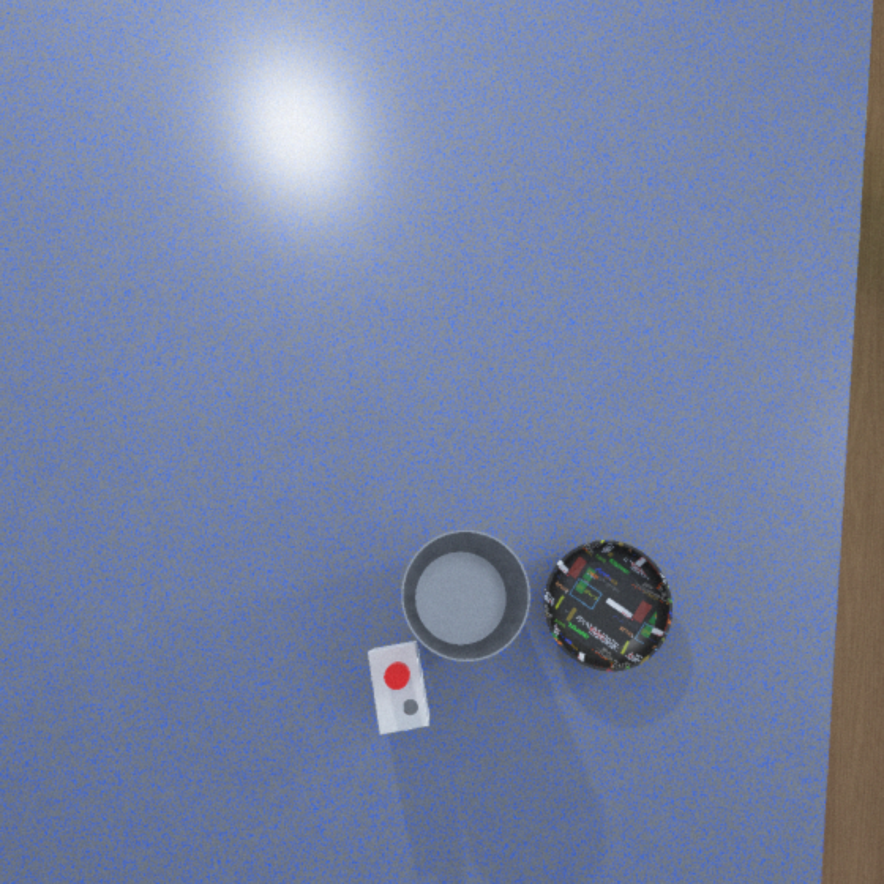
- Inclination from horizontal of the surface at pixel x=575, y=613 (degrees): 0
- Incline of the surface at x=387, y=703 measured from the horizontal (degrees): 0
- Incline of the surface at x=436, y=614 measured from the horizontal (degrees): 0
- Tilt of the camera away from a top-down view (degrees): 13
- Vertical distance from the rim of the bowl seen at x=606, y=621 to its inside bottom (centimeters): 2.2
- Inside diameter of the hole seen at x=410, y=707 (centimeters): 1.2
